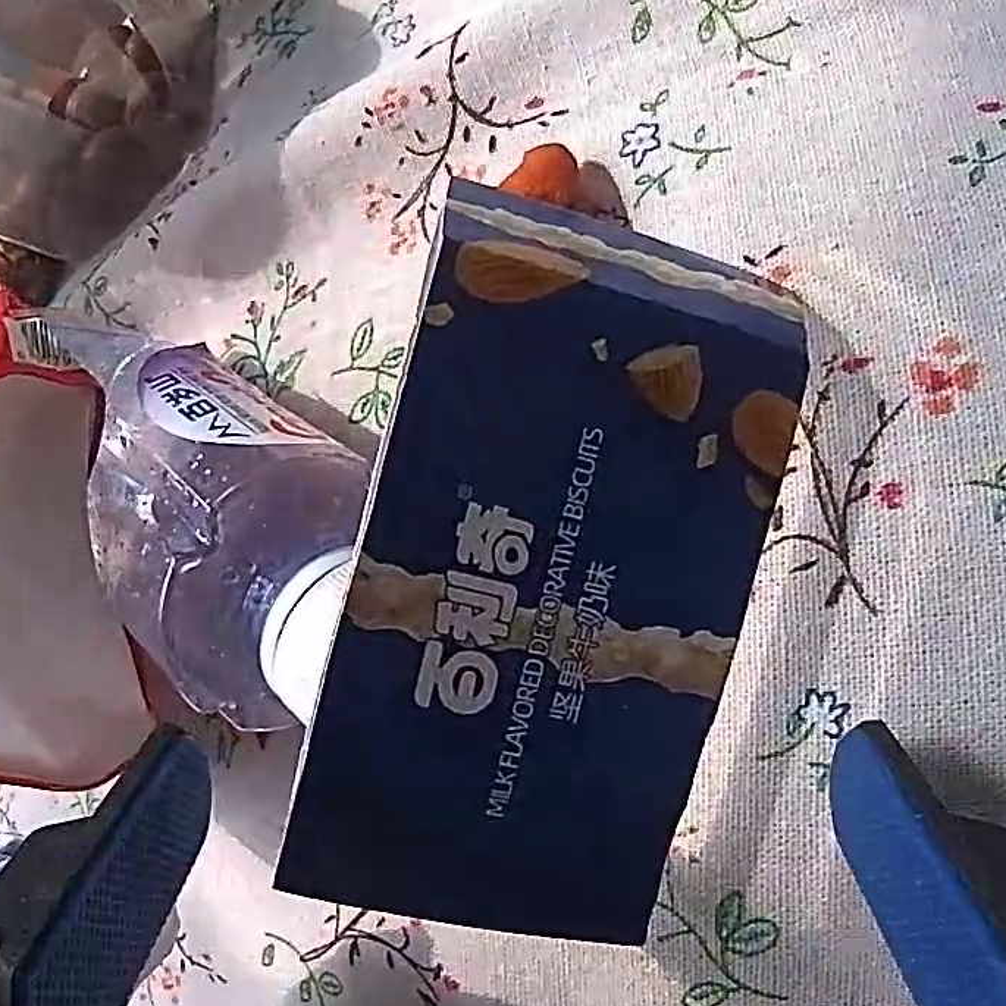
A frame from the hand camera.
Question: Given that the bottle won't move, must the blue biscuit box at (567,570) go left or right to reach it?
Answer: Left.

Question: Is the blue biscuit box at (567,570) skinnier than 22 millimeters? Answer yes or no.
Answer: No.

